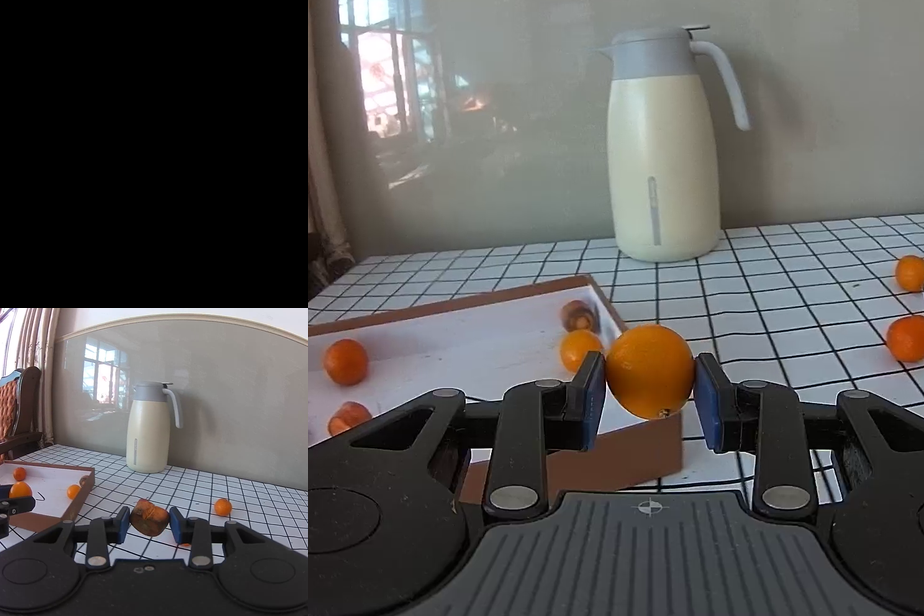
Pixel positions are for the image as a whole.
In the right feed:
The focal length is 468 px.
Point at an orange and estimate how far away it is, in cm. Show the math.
Location: (649, 372)
Edges: (637, 326), (665, 416)
Span in pixels = √((665 - 637)² + (416 - 326)²) = 94 px
True span ≈ 3.1 cm
Depth = focal length × true span / span in pixels = 468 × 3.1 / 94 = 15.4 cm
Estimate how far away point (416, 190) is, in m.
0.683
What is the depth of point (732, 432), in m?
0.100
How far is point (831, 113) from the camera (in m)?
0.633
